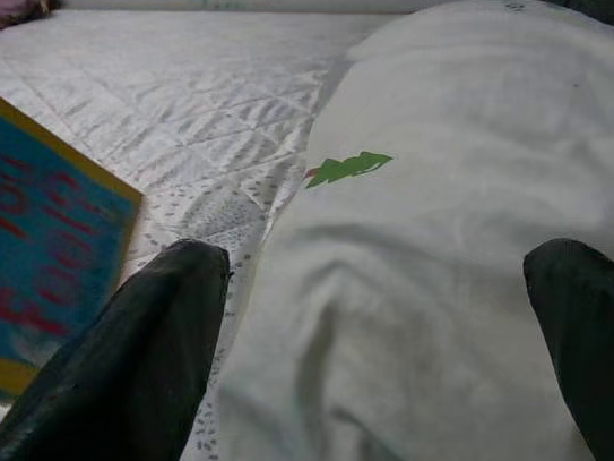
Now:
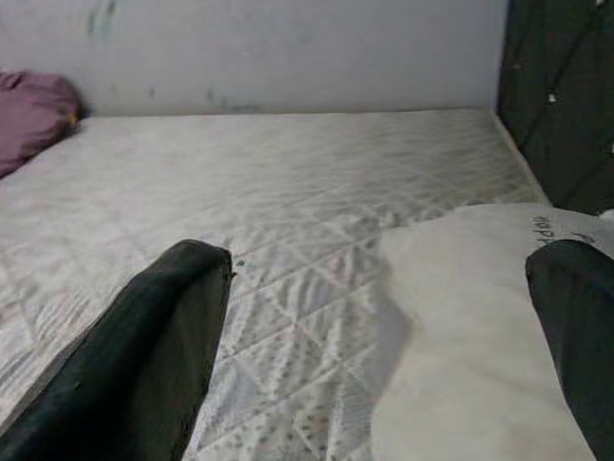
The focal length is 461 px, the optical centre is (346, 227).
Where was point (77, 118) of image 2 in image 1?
[49, 7]
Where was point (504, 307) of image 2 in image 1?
[454, 24]
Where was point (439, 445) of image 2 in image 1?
[373, 100]
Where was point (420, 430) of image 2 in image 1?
[356, 102]
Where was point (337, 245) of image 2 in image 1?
[305, 86]
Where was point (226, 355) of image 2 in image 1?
[181, 145]
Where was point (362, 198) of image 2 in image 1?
[334, 61]
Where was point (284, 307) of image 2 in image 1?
[244, 119]
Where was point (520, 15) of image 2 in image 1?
out of view
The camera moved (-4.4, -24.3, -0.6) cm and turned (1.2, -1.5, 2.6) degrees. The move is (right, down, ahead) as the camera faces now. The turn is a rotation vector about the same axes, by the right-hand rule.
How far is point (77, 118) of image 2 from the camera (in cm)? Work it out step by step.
In image 1: (49, 7)
Lens distortion: small
With the camera's turn undone = (49, 7) rotated by (-1.2, 1.5, -2.6) degrees = (59, 35)
Shift in y = 35 - 118 = -83 px
Pixels from centre = 35 - 227 = -192 px
Depth = (focal length * move down - pixels from centre * move ahead) / shift = (461 * (-24.3) - (-192) * (-0.6)) / (-83) = (-11202.3 - 115.2) / (-83) = -11317.5 / (-83) = 136.4 cm
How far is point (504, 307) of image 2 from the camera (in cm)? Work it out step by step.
In image 1: (454, 24)
Lens distortion: small
With the camera's turn undone = (454, 24) rotated by (-1.2, 1.5, -2.6) degrees = (457, 29)
Shift in y = 29 - 307 = -278 px
Pixels from centre = 29 - 227 = -198 px
Depth = (focal length * move down - pixels from centre * move ahead) / shift = (461 * (-24.3) - (-198) * (-0.6)) / (-278) = (-11202.3 - 118.8) / (-278) = -11321.1 / (-278) = 40.7 cm
